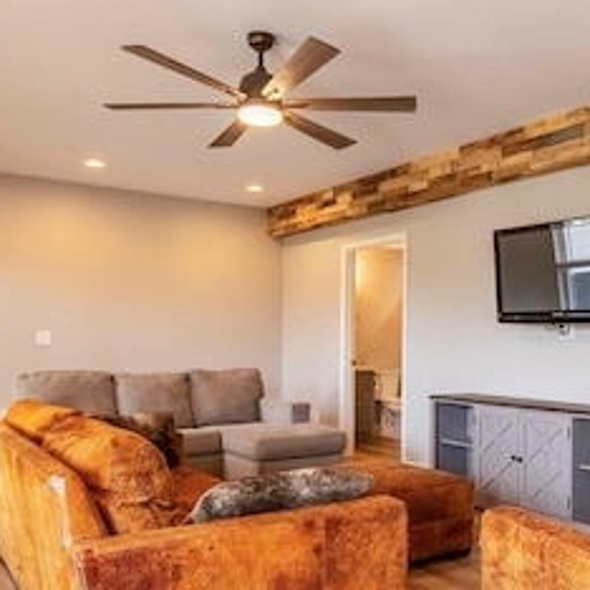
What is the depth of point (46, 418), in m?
3.205
